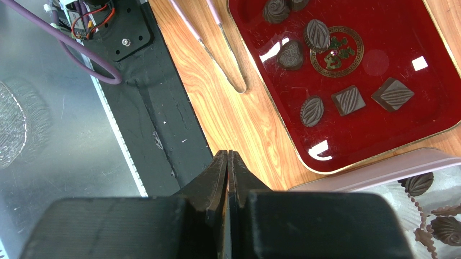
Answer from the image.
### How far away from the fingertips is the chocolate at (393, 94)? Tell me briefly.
19.5 centimetres in a straight line.

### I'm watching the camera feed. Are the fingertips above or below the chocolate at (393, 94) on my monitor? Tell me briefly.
In the photo, the fingertips are below the chocolate at (393, 94).

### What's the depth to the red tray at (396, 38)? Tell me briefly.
I'd say 23.9 centimetres.

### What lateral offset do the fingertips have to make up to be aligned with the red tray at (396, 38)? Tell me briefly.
Looks like 17.6 centimetres to the right.

